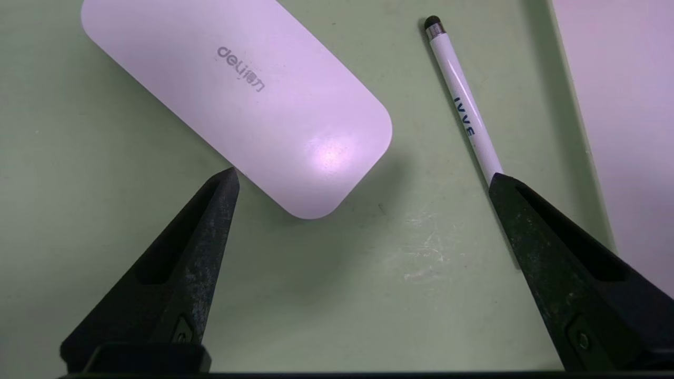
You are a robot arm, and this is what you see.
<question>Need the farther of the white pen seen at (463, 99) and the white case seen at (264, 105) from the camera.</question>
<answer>The white pen</answer>
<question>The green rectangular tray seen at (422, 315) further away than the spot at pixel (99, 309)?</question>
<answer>Yes</answer>
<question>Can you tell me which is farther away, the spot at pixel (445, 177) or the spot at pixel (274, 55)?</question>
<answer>The spot at pixel (445, 177)</answer>
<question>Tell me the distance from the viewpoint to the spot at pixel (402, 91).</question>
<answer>About 169 millimeters</answer>
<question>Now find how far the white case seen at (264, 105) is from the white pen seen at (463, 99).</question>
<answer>About 96 millimeters</answer>
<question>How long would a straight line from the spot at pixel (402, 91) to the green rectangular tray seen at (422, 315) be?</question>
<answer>About 114 millimeters</answer>
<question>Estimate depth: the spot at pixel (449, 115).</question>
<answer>About 172 millimeters</answer>
